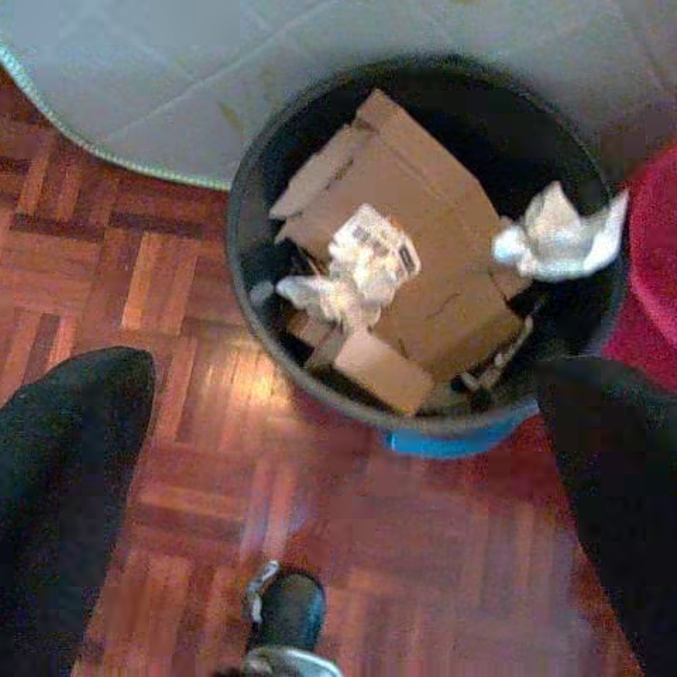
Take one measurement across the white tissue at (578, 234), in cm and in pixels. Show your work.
True size ≈ 9.4 cm
Opposite edges: (504, 224), (620, 241)
Apparent size = √((620 - 504)² + (241 - 224)²) = 117 px
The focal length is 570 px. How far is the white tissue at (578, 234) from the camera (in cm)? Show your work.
Distance from the camera = focal length × true size / apparent size = 570 × 9.4 / 117 = 45.8 cm
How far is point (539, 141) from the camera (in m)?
0.46
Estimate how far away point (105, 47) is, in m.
0.54
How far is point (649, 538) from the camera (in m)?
0.07
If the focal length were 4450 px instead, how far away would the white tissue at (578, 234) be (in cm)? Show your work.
Distance from the camera = focal length × true size / apparent size = 4450 × 9.4 / 117 = 357.5 cm
